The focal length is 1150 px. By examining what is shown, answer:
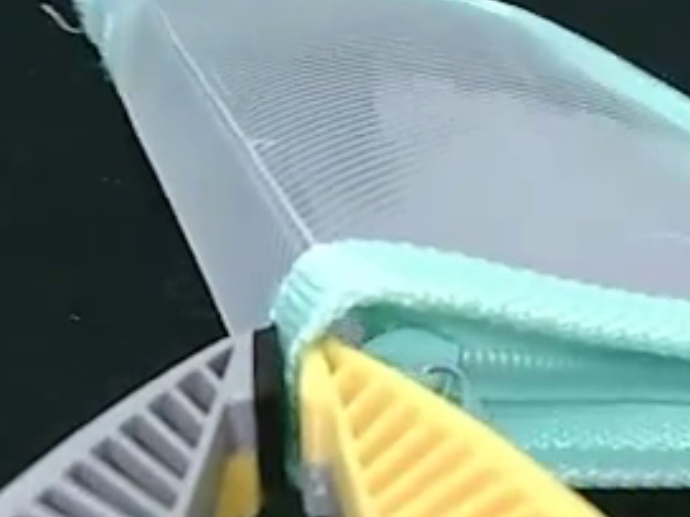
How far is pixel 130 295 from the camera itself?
0.257 meters

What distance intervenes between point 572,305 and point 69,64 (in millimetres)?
191

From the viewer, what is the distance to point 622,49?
365mm

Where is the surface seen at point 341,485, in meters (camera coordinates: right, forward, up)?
(0.000, 0.106, -0.020)

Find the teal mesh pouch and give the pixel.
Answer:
[523, 140]

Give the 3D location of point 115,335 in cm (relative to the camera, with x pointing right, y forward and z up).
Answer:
(-4.9, 24.9, -1.6)

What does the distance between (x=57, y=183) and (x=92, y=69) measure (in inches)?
1.60

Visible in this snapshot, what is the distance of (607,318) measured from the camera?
5.43 inches

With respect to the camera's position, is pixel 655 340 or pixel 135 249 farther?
pixel 135 249

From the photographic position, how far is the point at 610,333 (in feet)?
0.450

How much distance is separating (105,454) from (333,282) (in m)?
0.035

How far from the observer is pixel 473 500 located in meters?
0.098

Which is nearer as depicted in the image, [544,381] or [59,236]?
[544,381]

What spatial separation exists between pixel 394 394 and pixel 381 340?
21 mm

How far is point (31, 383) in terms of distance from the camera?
23.7 centimetres

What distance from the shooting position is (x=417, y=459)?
10.4 centimetres

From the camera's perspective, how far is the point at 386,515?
0.323 ft
